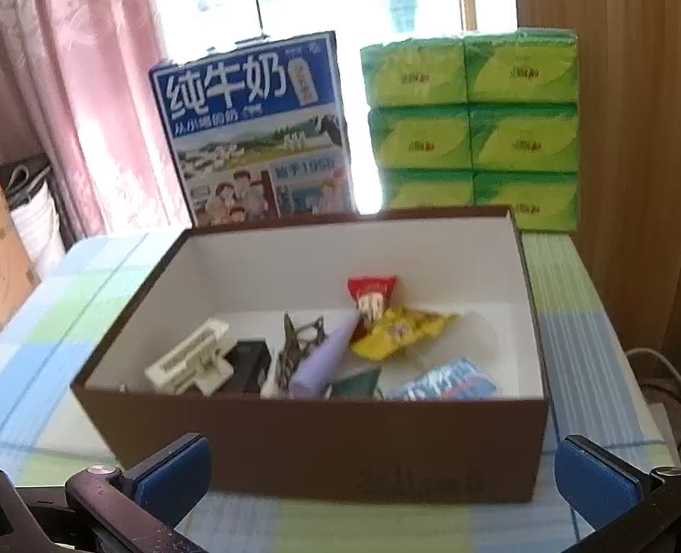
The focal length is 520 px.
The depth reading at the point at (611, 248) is 774 mm.
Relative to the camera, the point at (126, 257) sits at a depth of 782 mm.
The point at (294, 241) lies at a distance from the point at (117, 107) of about 1339 mm.
